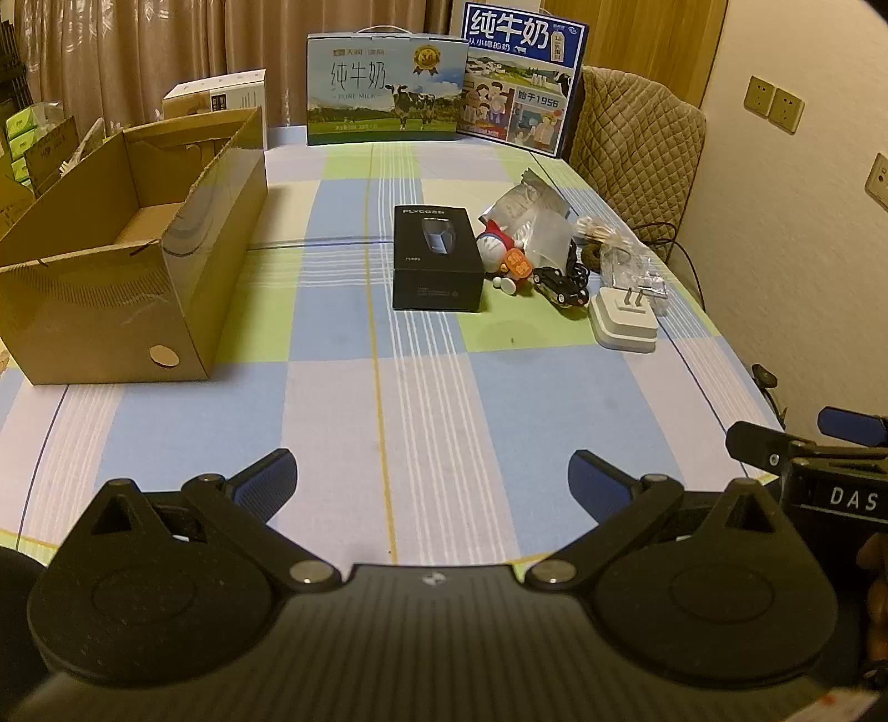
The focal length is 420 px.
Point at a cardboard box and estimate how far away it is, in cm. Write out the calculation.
Pixel: (439, 269)
Endpoints: (394, 257), (481, 259)
Size in the image = √((481 - 394)² + (259 - 257)²) = 87 px
Real size ≈ 7.7 cm
Distance from the camera = focal length × real size / size in the image = 420 × 7.7 / 87 = 37.2 cm
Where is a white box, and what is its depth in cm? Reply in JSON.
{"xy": [229, 91], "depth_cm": 51.0}
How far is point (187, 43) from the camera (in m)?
1.022
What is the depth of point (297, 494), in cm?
24.0
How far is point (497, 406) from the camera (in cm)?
30.6
